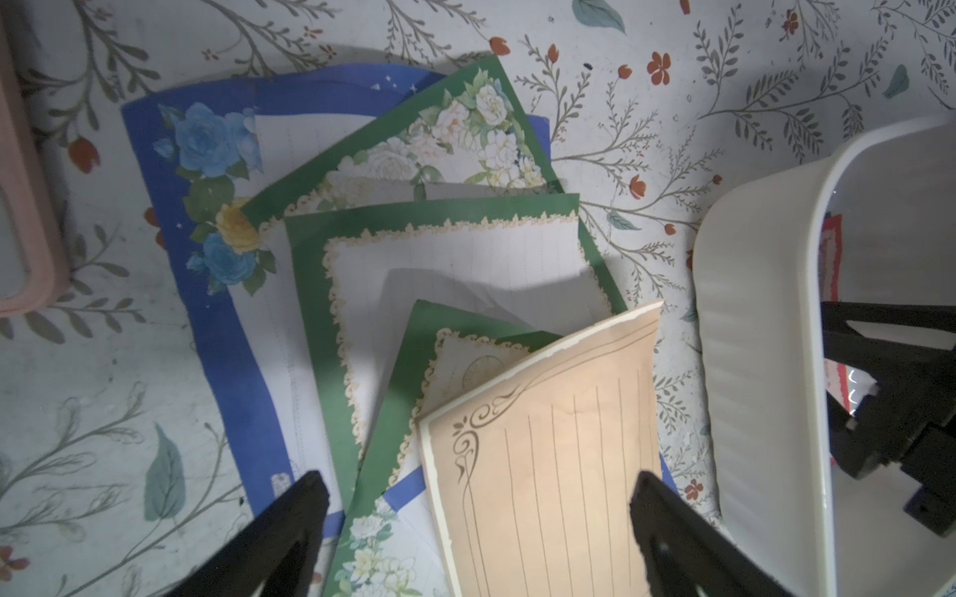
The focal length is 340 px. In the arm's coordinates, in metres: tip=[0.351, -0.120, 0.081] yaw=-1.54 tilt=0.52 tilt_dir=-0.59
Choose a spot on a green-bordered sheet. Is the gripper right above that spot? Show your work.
Green-bordered sheet: pixel (459, 347)
Going straight down, the gripper lands at: (446, 429)
Offset right in the picture ≈ 0.006 m
Offset up in the picture ≈ 0.030 m
Picture right, in the arm's axes = (cos(yaw), sin(yaw)) = (cos(-1.54), sin(-1.54)) = (0.031, -1.000)
Picture up, in the arm's axes = (-sin(yaw), cos(yaw)) = (1.000, 0.031)
Move = offset right × picture right + offset up × picture up = 0.006 × (0.031, -1.000) + 0.030 × (1.000, 0.031) = (0.030, -0.005) m
Goal = tip + move = (0.351, -0.120) + (0.030, -0.005) = (0.381, -0.125) m
Length of the move = √(0.030² + (-0.005)²) = 0.030 m
Lined up (within 0.02 m)? 0.030 ≥ 0.02, so no
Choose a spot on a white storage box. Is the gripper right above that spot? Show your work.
White storage box: pixel (821, 527)
Going straight down, the gripper lands at: (446, 429)
Offset right in the picture ≈ 0.156 m
Offset up in the picture ≈ -0.046 m
Picture right, in the arm's axes = (cos(yaw), sin(yaw)) = (cos(-1.54), sin(-1.54)) = (0.031, -1.000)
Picture up, in the arm's axes = (-sin(yaw), cos(yaw)) = (1.000, 0.031)
Move = offset right × picture right + offset up × picture up = 0.156 × (0.031, -1.000) + (-0.046) × (1.000, 0.031) = (-0.041, -0.157) m
Goal = tip + move = (0.351, -0.120) + (-0.041, -0.157) = (0.310, -0.277) m
Length of the move = √((-0.041)² + (-0.157)²) = 0.162 m
Lined up (within 0.02 m)? 0.162 ≥ 0.02, so no
